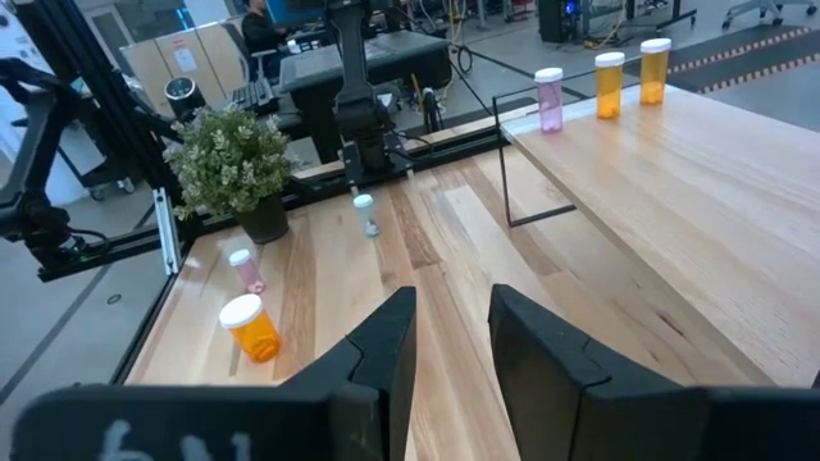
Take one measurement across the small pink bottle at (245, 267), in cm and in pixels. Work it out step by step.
Real span ~ 6.9 cm
Opposite edges: (236, 251), (259, 294)
Apparent span = sqrt((259 - 236)**2 + (294 - 251)**2) = 49 px
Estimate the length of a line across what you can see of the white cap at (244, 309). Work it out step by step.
Real span ~ 4.6 cm
Opposite edges: (220, 318), (261, 304)
Apparent span = sqrt((261 - 220)**2 + (318 - 304)**2) = 43 px
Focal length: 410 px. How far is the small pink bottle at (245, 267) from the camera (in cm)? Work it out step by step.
Depth = focal length * real span / apparent span = 410 * 6.9 / 49 = 57.7 cm
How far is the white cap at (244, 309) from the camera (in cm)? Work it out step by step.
Depth = focal length * real span / apparent span = 410 * 4.6 / 43 = 43.9 cm
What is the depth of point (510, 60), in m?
4.40
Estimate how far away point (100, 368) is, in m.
0.52
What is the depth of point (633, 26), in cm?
433.0
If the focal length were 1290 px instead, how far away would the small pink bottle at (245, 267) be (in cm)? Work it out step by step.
Depth = focal length * real span / apparent span = 1290 * 6.9 / 49 = 181.7 cm
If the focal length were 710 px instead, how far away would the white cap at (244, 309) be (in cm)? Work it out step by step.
Depth = focal length * real span / apparent span = 710 * 4.6 / 43 = 76.0 cm
